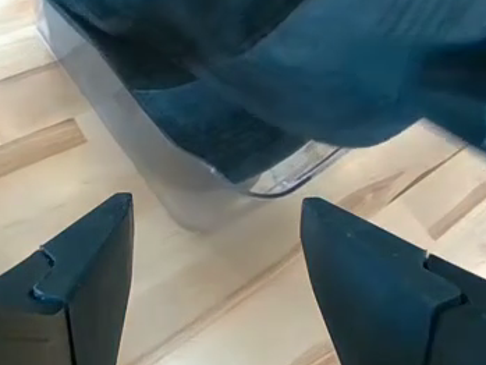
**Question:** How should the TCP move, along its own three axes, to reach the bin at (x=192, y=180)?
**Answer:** 0.3 cm to the left, 8.9 cm down, 20.6 cm forward

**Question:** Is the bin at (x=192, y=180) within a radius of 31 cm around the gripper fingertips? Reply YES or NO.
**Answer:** YES

